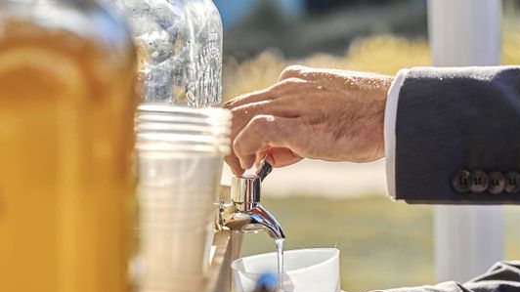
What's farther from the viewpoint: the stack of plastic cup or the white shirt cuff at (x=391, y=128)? The white shirt cuff
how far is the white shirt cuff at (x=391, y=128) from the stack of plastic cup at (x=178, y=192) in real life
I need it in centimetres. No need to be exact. ~39 cm
